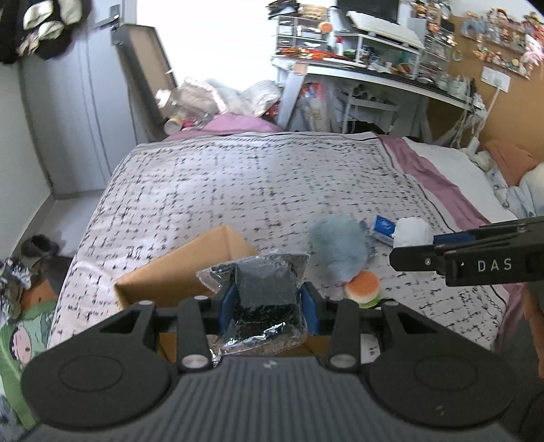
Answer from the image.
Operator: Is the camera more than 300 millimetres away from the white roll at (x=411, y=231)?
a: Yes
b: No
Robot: b: No
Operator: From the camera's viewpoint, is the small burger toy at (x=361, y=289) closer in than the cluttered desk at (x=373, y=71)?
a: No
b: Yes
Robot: b: Yes
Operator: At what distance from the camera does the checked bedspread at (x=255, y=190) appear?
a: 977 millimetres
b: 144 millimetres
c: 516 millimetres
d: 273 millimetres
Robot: c: 516 millimetres
